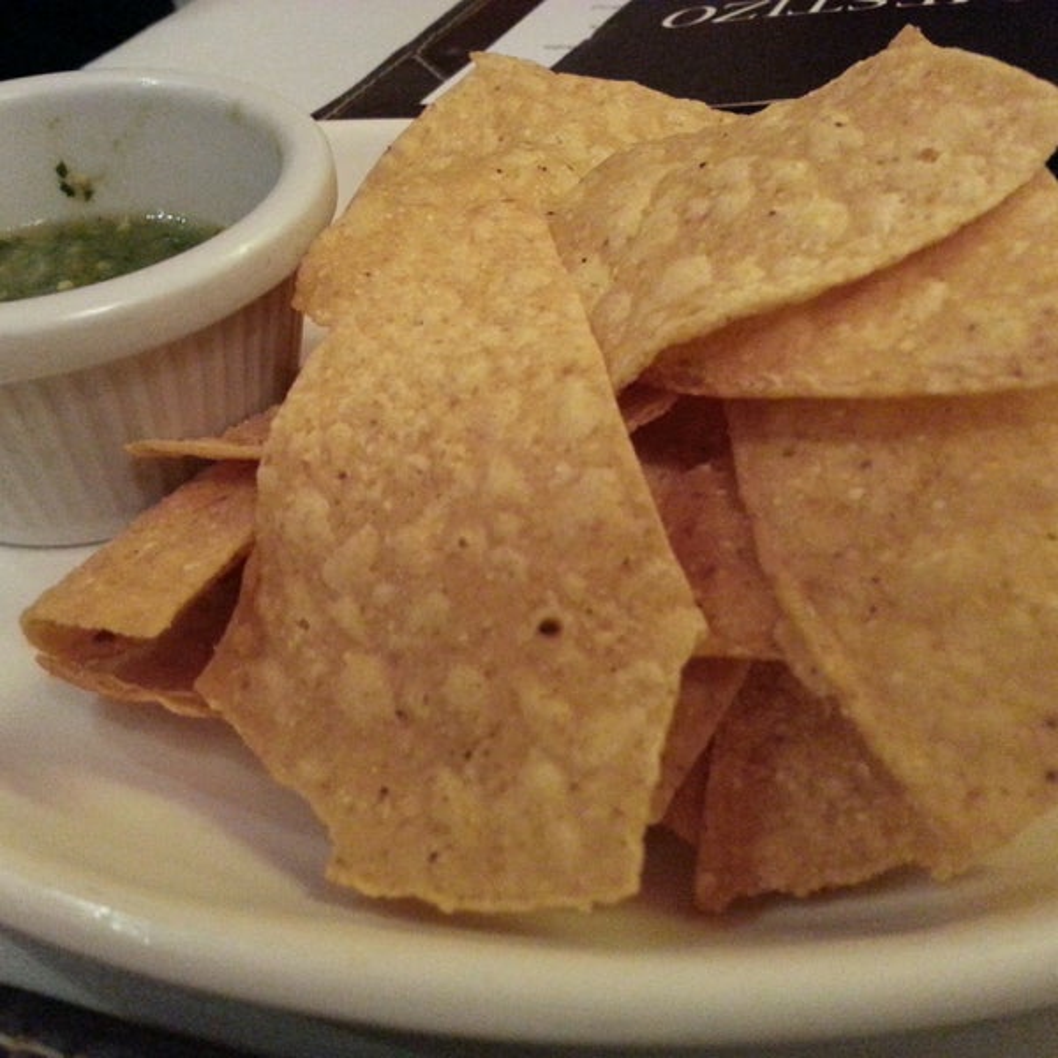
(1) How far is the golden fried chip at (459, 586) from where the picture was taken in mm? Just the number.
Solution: 274
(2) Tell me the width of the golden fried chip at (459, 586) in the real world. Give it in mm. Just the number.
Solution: 60
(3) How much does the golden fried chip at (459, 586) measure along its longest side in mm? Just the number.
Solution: 95
